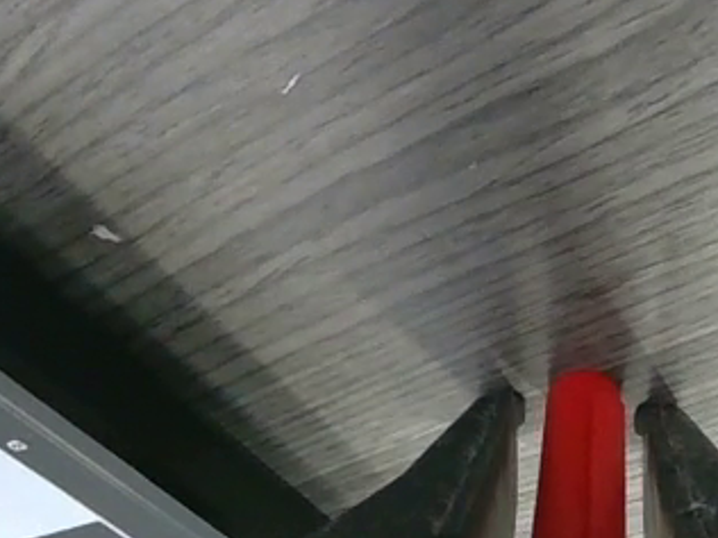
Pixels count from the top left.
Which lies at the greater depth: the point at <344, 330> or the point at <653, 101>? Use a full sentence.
As for the point at <344, 330> and the point at <653, 101>, the farther away is the point at <344, 330>.

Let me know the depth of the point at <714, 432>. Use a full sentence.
From the look of it, the point at <714, 432> is 14.2 centimeters from the camera.

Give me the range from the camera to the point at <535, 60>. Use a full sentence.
The depth at the point at <535, 60> is 10.3 centimeters.

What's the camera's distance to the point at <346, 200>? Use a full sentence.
From the look of it, the point at <346, 200> is 12.3 centimeters from the camera.

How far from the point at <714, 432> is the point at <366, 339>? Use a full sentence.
The point at <366, 339> and the point at <714, 432> sit about 5.4 centimeters from each other.

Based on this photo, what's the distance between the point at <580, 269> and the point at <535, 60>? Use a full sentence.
Measured point to point, the point at <580, 269> and the point at <535, 60> are 3.1 centimeters apart.

